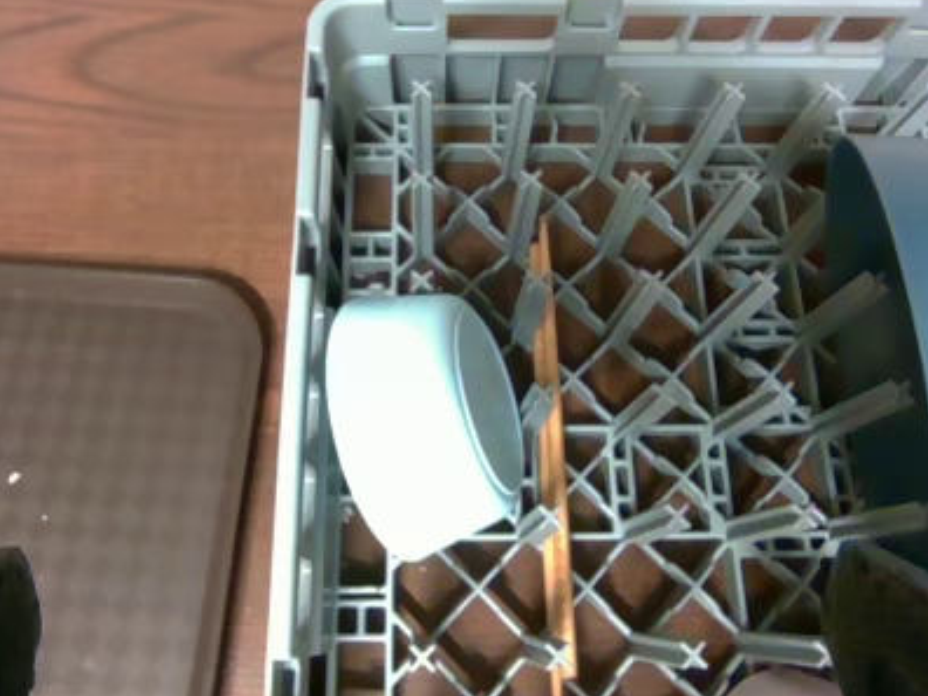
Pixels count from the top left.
How far sideways must you move the gripper to be aligned with the white bowl seen at (427,430)?
Left 0.005m
How far does the camera sit from the white bowl seen at (427,430)?
Roughly 0.293m
